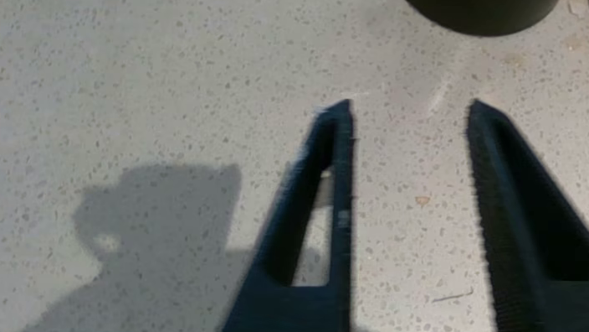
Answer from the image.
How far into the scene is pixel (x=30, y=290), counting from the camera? 330 millimeters or so.
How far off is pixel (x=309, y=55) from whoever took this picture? 365 millimeters or so.
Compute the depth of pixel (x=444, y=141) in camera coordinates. Pixel (x=444, y=141) sits about 345 millimeters away.
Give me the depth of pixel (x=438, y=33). I'd estimate 368 millimeters.
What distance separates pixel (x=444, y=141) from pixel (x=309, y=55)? It comes to 107 millimeters.
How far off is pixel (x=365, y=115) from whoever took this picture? It's 351 millimeters away.
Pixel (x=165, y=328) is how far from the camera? Close to 321 millimeters.
